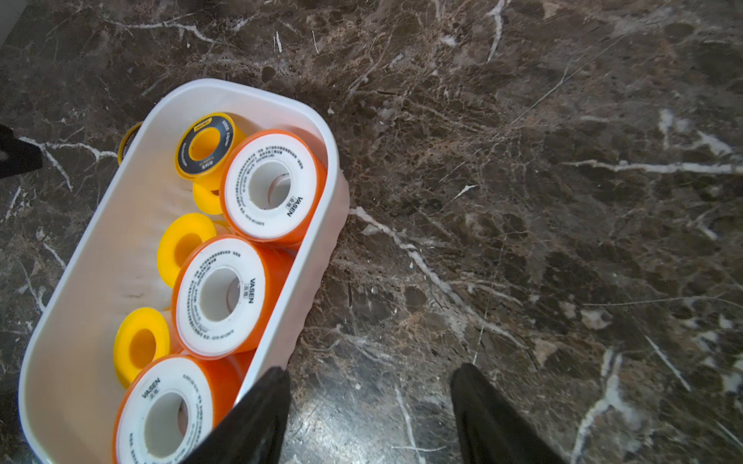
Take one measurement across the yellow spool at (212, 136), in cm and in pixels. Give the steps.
Real size ≈ 5.6 cm
Endpoints: (191, 180), (225, 113)
Apparent size = √((225 - 191)² + (180 - 113)²) = 75 px
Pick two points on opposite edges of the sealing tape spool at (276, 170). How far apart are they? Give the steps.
Real size ≈ 7.2 cm
Endpoints: (253, 241), (289, 132)
Apparent size = √((289 - 253)² + (241 - 132)²) = 115 px
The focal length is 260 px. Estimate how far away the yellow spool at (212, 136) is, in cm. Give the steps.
Depth = focal length · real size / apparent size = 260 · 5.6 / 75 = 19.4 cm
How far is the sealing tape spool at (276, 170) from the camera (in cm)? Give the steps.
Depth = focal length · real size / apparent size = 260 · 7.2 / 115 = 16.3 cm
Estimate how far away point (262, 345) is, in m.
0.137
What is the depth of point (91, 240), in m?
0.181
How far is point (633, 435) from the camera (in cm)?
14.8
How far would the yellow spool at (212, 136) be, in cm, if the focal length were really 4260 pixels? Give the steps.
Depth = focal length · real size / apparent size = 4260 · 5.6 / 75 = 318.1 cm
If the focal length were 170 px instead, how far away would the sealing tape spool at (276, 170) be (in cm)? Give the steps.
Depth = focal length · real size / apparent size = 170 · 7.2 / 115 = 10.6 cm
